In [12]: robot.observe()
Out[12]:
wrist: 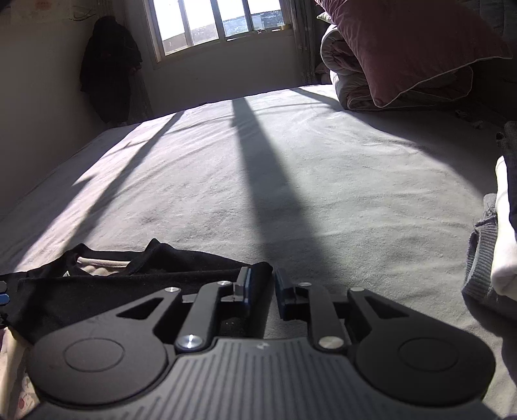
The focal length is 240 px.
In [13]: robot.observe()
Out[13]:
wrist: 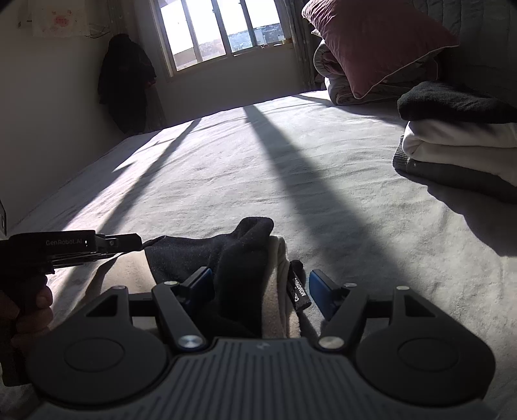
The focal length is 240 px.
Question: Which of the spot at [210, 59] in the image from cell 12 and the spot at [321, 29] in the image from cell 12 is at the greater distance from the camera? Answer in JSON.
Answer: {"answer": "spot at [210, 59] in the image from cell 12"}

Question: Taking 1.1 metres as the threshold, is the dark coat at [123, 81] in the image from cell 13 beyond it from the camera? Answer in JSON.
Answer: {"answer": true}

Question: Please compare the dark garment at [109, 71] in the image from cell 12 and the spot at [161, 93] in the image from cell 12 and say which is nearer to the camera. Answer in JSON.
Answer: {"answer": "dark garment at [109, 71] in the image from cell 12"}

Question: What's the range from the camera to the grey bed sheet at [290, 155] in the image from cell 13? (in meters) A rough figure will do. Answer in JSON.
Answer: {"answer_m": 0.4}

